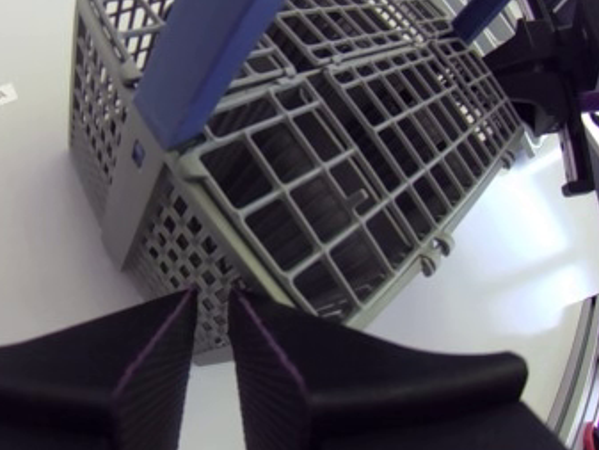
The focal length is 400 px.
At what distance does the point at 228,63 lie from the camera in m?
0.08

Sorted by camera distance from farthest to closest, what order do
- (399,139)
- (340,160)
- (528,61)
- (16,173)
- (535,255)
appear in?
(535,255) → (528,61) → (16,173) → (399,139) → (340,160)

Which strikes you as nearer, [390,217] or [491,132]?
[390,217]

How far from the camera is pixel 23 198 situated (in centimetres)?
17.6

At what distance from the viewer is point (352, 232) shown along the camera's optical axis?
11.9cm

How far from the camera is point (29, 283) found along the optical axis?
164mm

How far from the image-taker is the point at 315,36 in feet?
0.48

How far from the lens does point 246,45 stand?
0.264 ft

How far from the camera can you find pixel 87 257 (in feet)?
0.61

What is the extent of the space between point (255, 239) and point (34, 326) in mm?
133

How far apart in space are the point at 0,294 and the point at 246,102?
151 millimetres

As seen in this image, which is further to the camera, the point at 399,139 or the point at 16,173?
the point at 16,173

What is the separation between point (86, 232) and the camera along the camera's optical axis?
0.19 meters

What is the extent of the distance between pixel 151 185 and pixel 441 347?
0.26 m

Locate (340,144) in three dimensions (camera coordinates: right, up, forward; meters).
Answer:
(0.014, 0.026, 0.132)

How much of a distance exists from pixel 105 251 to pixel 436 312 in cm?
24.4

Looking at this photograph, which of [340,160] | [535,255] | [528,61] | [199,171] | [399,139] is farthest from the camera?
[535,255]

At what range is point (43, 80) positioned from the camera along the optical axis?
202mm

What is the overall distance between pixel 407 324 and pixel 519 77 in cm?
18.6

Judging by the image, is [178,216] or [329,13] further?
[329,13]

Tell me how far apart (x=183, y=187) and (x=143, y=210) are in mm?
33

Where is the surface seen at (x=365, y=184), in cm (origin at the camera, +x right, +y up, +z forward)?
(2.2, 1.3, 13.1)

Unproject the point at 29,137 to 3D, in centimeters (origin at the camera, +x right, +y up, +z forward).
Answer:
(-15.1, 4.8, 18.7)
